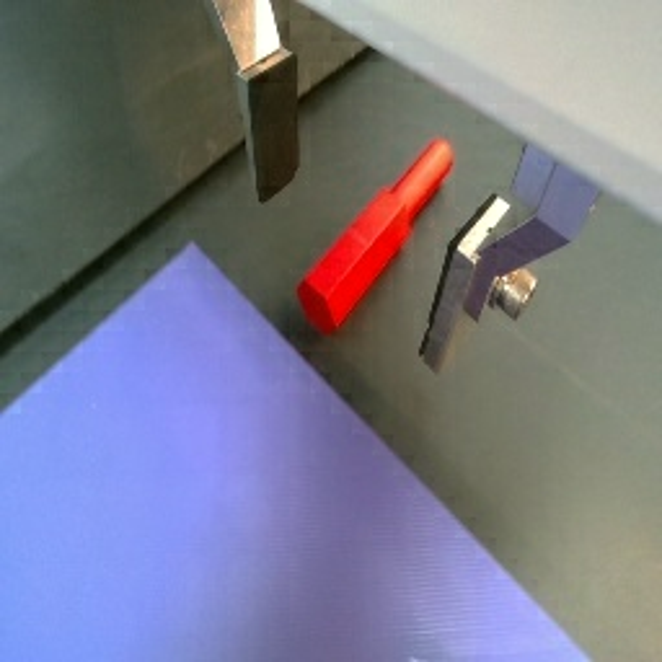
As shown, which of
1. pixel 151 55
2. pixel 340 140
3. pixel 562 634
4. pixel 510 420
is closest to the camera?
pixel 562 634

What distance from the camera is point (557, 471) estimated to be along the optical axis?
0.483ft

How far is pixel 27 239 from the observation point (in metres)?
0.17

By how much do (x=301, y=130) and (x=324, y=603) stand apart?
20.5cm

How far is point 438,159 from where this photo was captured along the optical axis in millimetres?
201

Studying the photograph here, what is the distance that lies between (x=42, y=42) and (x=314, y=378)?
168 mm

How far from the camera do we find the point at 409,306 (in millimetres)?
180

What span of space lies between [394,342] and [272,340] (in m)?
0.08

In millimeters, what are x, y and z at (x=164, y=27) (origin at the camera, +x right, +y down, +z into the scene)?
(-77, -112, 196)

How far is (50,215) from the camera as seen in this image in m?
0.17

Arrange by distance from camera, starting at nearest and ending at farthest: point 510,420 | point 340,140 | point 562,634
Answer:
point 562,634, point 510,420, point 340,140

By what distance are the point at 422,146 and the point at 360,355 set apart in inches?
4.53

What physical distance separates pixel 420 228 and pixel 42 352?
0.18 m

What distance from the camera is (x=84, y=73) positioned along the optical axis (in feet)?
0.58

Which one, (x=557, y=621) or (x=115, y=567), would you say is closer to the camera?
(x=115, y=567)

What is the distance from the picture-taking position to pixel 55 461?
0.09 metres

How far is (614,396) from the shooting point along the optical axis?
0.527 feet

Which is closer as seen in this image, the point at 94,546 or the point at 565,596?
the point at 94,546

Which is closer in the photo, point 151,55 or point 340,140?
point 151,55

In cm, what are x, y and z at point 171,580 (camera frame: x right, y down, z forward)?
(-3.1, 3.8, 8.2)

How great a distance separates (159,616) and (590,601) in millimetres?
130

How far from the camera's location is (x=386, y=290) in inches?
7.27

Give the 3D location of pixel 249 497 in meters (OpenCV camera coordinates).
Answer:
(-0.016, 0.027, 0.089)
